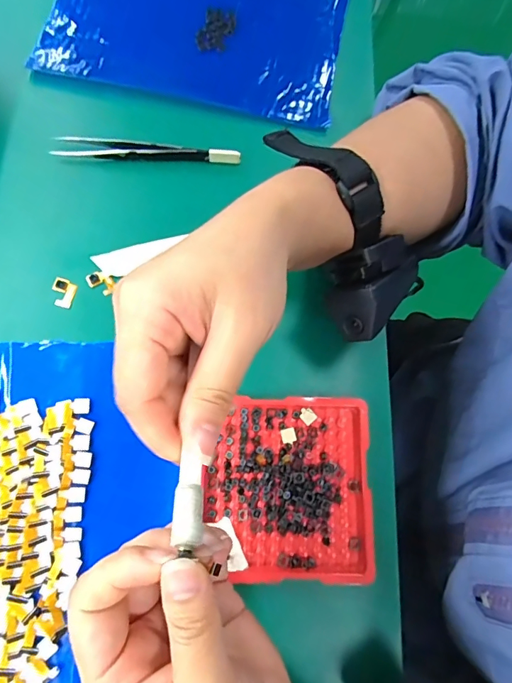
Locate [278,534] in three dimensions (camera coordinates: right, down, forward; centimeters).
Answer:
(1.3, 11.0, 24.3)

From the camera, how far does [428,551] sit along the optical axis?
11.64 inches

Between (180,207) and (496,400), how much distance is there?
0.798ft

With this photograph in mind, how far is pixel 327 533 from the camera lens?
0.244 m

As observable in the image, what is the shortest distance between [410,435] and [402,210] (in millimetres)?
191

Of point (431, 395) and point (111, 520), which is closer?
point (111, 520)

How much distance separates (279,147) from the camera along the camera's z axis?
0.750 ft

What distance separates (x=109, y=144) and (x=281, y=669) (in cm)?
32.0

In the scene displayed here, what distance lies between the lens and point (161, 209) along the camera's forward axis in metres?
0.299

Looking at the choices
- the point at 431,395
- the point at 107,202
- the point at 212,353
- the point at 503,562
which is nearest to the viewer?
the point at 212,353

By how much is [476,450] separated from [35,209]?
328 millimetres

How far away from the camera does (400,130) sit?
24.7 cm

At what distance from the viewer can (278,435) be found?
25.8 centimetres

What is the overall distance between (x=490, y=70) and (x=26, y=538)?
371 millimetres

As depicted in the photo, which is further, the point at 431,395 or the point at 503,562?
the point at 431,395

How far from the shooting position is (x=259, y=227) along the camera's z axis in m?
0.186

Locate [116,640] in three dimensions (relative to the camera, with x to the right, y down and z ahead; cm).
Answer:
(-5.0, 10.6, 15.3)

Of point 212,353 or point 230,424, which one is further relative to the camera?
point 230,424

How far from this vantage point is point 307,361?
0.905 ft

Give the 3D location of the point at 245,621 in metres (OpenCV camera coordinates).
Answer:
(-0.005, 0.126, 0.192)

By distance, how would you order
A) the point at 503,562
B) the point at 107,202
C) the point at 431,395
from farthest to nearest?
the point at 431,395
the point at 107,202
the point at 503,562

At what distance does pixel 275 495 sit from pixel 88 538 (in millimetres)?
108

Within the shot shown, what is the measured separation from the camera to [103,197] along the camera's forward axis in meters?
0.294
